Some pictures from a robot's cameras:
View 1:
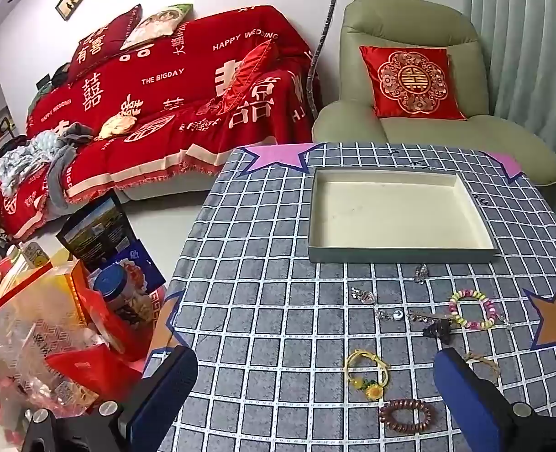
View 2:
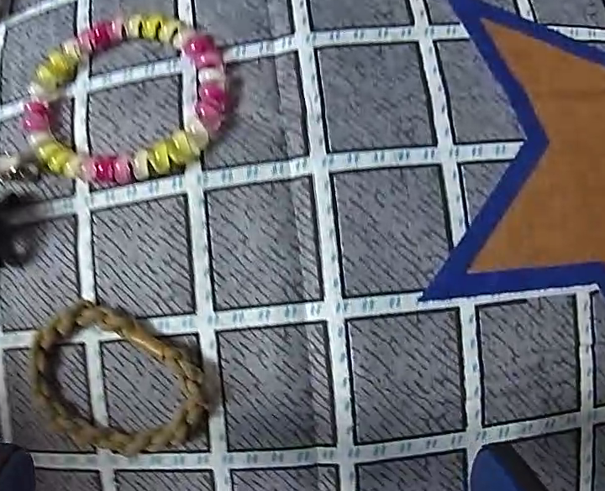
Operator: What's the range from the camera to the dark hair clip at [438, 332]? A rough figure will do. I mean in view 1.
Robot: 0.29 m.
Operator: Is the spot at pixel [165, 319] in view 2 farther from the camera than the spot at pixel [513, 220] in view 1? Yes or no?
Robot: No.
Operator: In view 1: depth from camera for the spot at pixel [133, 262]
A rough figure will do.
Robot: 0.65 m.
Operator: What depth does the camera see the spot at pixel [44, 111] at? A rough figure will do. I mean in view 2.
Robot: 0.17 m.
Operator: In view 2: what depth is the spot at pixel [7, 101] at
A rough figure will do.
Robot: 0.17 m.
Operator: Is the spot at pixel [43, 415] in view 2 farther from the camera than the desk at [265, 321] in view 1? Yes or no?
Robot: No.
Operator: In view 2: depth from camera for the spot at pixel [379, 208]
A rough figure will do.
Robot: 0.15 m.
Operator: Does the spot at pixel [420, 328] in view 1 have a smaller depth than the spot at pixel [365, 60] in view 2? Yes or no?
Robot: No.
